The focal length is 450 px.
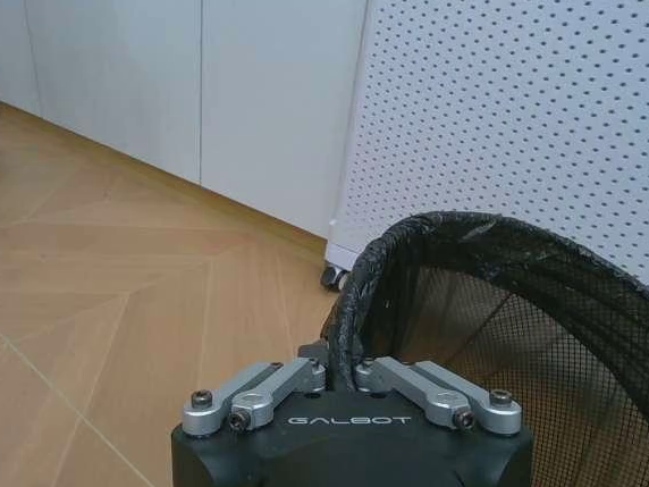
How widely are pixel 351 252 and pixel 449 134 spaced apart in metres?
0.28

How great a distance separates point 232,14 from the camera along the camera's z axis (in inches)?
34.60

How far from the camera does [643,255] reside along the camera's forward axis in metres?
0.57

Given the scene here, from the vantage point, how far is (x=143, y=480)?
1.587ft

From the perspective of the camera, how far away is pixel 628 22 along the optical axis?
513mm

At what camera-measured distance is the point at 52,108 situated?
140.3 cm

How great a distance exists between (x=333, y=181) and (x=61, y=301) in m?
0.53

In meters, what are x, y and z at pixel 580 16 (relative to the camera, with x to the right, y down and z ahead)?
(0.303, -0.269, 0.535)

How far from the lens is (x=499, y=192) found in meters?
0.65

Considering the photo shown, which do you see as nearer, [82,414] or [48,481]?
[48,481]

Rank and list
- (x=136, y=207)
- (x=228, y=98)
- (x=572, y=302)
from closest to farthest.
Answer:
1. (x=572, y=302)
2. (x=228, y=98)
3. (x=136, y=207)

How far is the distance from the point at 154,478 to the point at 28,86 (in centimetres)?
147.5

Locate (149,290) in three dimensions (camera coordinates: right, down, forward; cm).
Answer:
(-32.0, 8.5, 80.3)

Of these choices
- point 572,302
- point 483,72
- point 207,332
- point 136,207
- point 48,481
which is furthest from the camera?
point 136,207

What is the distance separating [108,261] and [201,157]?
33.7cm

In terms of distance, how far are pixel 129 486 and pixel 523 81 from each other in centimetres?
68.4

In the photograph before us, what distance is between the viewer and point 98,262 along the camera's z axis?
861 millimetres

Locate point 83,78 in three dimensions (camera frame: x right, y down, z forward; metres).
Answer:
(-0.688, -0.470, 1.252)

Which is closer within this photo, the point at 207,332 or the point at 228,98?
the point at 207,332

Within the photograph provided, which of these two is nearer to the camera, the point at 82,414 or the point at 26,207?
the point at 82,414

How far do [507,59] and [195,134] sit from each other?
2.329ft

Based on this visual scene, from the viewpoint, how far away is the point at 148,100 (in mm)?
1111

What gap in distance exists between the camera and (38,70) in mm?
1387
